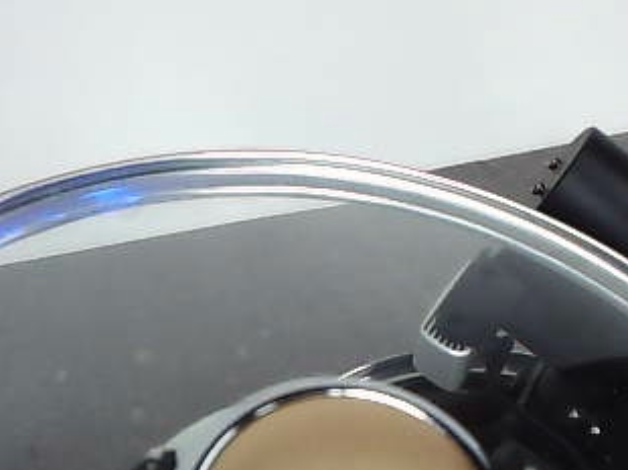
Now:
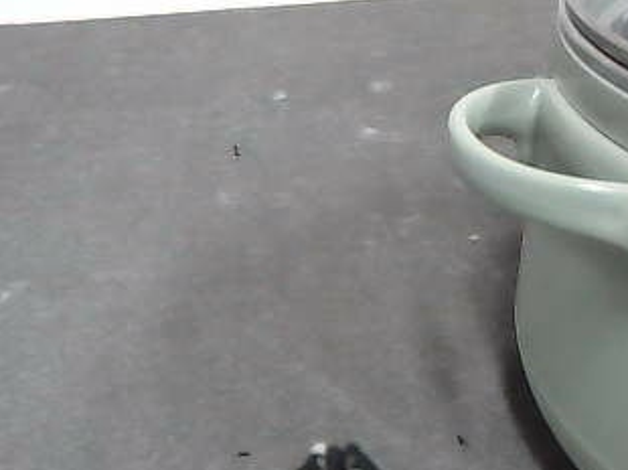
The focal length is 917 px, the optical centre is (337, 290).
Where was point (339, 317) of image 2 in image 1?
out of view
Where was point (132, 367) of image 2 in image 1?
out of view
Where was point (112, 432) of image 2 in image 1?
out of view
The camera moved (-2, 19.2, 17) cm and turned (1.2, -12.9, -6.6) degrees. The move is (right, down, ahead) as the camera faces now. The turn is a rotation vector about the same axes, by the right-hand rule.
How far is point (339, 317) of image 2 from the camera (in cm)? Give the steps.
Match in image 1: out of view, so can't triangulate
Estimated depth ≈ 37.1 cm
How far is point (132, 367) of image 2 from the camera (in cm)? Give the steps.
Match in image 1: out of view, so can't triangulate
Estimated depth ≈ 34.9 cm
